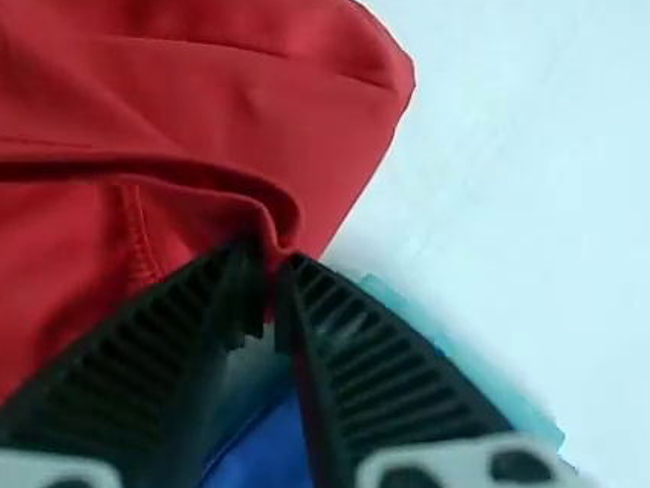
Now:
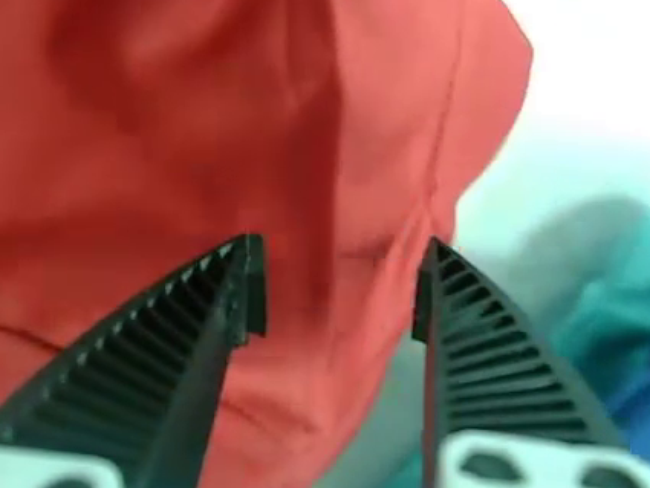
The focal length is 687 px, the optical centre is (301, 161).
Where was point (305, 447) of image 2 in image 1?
hidden
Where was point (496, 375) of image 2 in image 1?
on the gripper
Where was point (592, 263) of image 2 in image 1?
hidden
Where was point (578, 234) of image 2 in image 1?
hidden
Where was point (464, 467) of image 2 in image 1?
on the gripper
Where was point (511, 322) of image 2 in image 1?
on the gripper
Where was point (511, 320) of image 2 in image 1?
on the gripper
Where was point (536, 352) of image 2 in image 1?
on the gripper
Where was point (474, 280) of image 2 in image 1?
on the gripper
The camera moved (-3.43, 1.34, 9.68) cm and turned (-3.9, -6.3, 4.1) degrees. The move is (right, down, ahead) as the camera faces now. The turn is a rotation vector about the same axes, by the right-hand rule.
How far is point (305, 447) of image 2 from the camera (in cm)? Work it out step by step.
In image 1: hidden, so can't triangulate
Depth by eye: about 16.2 cm
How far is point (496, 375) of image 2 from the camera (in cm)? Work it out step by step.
In image 1: it moves with the camera, so can't triangulate
Depth by eye: about 9.2 cm
